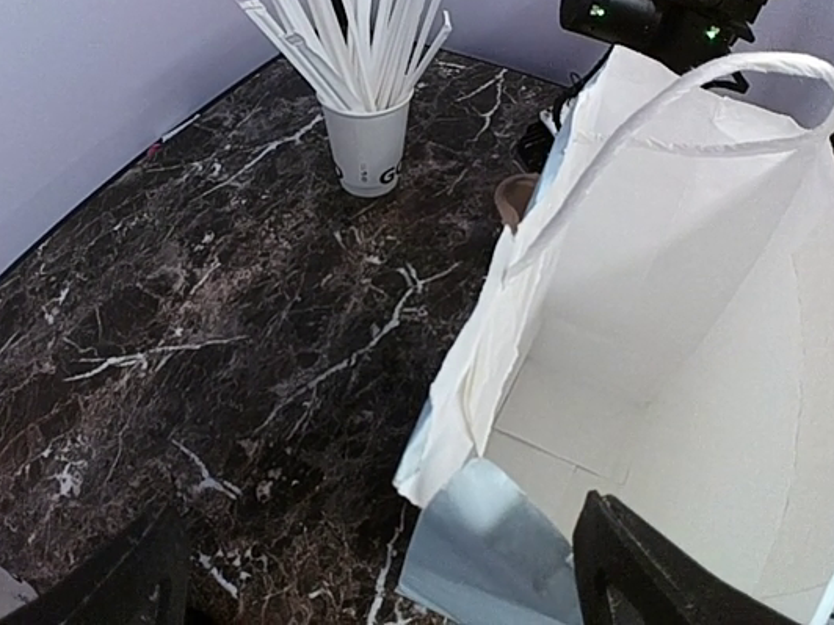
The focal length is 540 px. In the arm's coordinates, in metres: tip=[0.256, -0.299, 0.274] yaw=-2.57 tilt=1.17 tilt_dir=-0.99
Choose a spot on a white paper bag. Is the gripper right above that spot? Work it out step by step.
White paper bag: at (668, 350)
Going straight down, the gripper lands at: (390, 620)
Error right in the image ≈ 0.189 m
Error up in the image ≈ 0.144 m
Image right, in the arm's axes = (cos(yaw), sin(yaw)) = (cos(-2.57), sin(-2.57)) = (-0.841, -0.541)
Image up, in the arm's axes = (-sin(yaw), cos(yaw)) = (0.541, -0.841)
Move = error right × image right + error up × image up = 0.189 × (-0.841, -0.541) + 0.144 × (0.541, -0.841) = (-0.081, -0.223) m
Target = tip + move = (0.256, -0.299) + (-0.081, -0.223) = (0.175, -0.522) m
Distance to move = √((-0.081)² + (-0.223)²) = 0.237 m
Lined up (within 0.02 m)? 0.237 ≥ 0.02, so no
